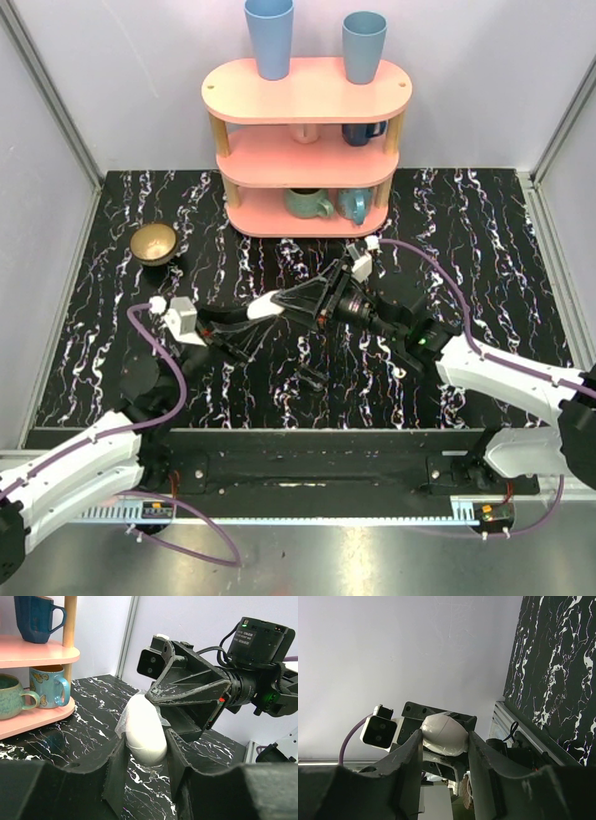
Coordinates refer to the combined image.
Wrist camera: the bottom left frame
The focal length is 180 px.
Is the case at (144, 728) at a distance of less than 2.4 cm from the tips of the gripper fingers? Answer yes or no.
no
